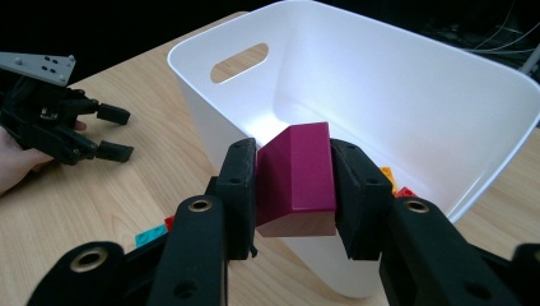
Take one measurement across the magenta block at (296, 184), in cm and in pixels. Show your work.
Actual size ≈ 4.1 cm
Endpoints: (296, 125), (296, 236)
Apparent size = 236 - 125 = 111 px
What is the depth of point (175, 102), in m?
0.44
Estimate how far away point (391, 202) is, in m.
0.07
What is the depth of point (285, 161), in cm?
9.5
